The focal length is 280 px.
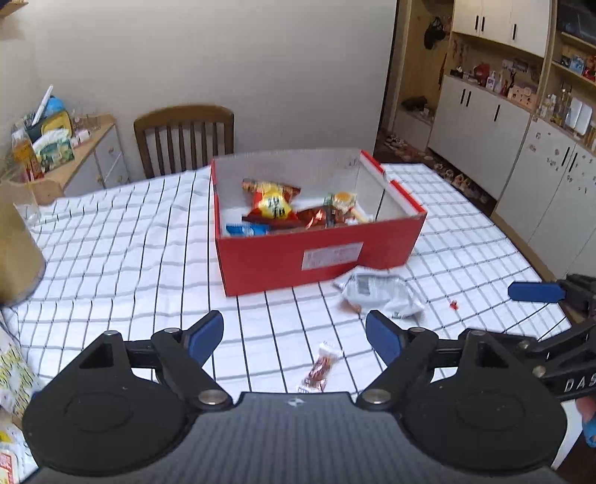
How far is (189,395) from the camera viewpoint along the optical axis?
0.059 meters

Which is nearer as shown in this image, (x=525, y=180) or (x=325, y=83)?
(x=325, y=83)

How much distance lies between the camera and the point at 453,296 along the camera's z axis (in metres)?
0.381

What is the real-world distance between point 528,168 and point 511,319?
1856 mm

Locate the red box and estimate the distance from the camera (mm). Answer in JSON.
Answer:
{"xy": [320, 257], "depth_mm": 348}

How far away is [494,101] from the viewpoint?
1.540 m

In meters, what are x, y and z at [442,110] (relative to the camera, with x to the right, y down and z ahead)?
(1.395, -1.298, 2.122)

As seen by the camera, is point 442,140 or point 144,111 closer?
point 144,111

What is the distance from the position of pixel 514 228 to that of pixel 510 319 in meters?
1.909

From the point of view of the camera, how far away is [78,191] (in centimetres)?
60.9

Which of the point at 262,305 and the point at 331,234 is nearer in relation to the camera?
the point at 331,234

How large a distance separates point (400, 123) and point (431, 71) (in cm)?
76.6

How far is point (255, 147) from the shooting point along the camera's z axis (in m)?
1.247

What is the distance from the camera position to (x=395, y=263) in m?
0.411

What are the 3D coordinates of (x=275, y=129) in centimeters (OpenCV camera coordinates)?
(-9.0, -55.3, 121.1)

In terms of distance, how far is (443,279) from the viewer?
40.7cm

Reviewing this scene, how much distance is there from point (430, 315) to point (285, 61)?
112.8 cm

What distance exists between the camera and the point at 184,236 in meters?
0.444
